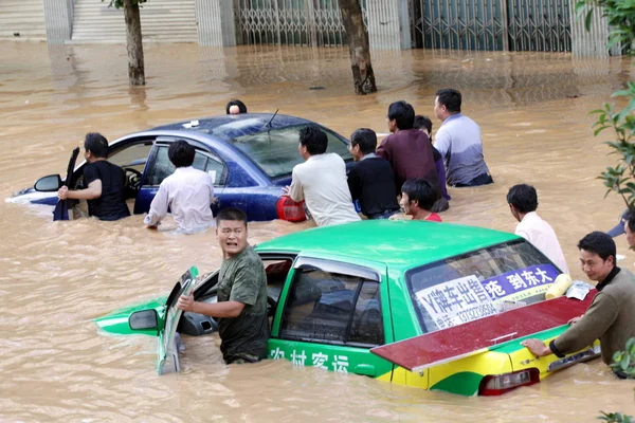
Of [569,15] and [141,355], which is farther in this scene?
[569,15]

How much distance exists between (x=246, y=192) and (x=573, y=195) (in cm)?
333

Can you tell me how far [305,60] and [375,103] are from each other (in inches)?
301

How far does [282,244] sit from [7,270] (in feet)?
14.1

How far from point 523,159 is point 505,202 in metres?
2.22

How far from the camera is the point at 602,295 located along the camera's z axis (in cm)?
545

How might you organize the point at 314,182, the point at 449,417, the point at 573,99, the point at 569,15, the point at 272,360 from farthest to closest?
the point at 569,15 > the point at 573,99 > the point at 314,182 > the point at 272,360 > the point at 449,417

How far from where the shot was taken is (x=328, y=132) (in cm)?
1034

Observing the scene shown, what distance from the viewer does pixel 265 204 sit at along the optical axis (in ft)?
30.5

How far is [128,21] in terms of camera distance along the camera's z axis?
68.6 feet

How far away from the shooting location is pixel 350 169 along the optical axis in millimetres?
9188

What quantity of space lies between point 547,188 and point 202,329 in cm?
515

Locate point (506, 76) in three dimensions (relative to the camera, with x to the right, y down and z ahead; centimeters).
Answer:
(349, -249, 1998)

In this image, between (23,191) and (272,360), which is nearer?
(272,360)

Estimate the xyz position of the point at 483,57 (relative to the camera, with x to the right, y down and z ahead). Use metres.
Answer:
(3.56, -3.31, 23.25)

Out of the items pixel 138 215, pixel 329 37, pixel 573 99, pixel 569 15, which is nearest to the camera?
pixel 138 215

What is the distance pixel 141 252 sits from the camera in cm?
971

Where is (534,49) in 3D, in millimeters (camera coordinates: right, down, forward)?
(4703, -3513, 23406)

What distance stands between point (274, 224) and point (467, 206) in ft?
6.87

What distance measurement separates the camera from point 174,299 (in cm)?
611

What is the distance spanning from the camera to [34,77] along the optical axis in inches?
999

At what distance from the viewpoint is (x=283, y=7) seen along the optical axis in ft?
94.9

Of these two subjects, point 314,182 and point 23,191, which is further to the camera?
point 23,191
